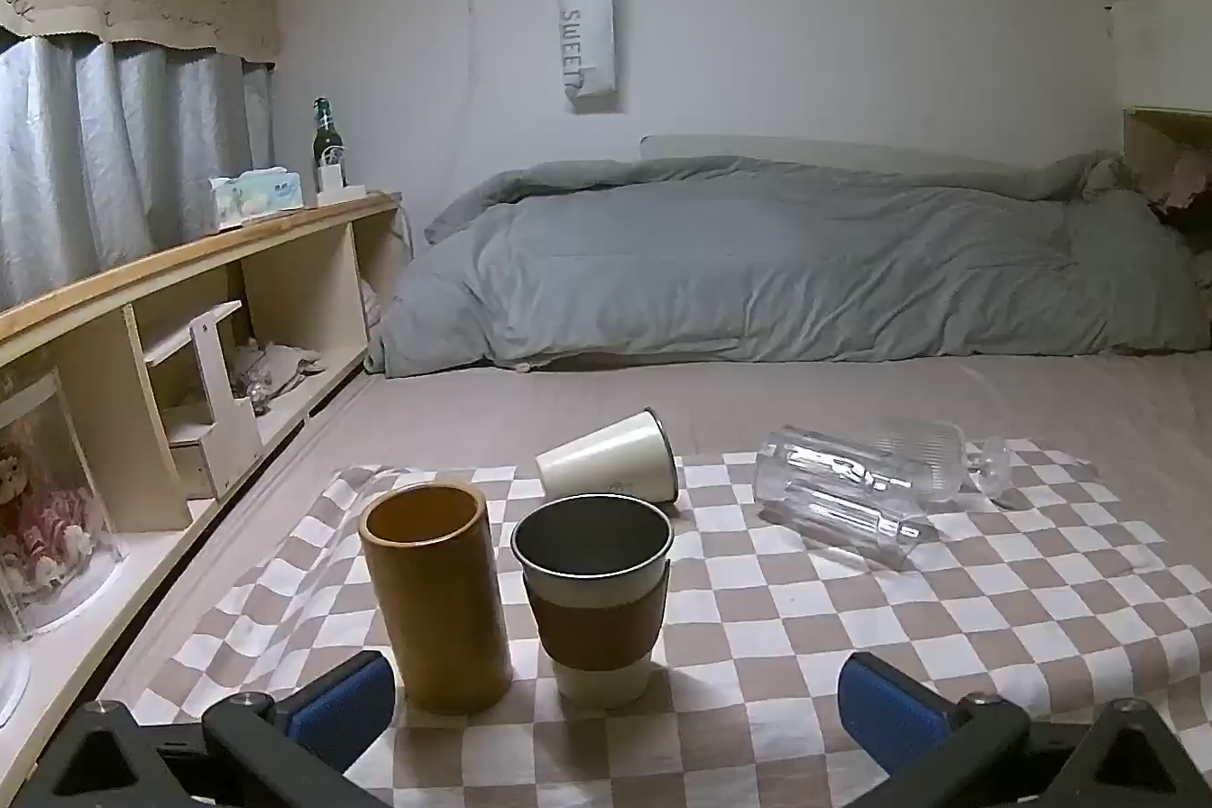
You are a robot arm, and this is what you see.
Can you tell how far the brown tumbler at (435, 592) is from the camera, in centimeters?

approx. 34.3 centimeters

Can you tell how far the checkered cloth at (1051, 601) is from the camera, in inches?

approx. 16.9 inches

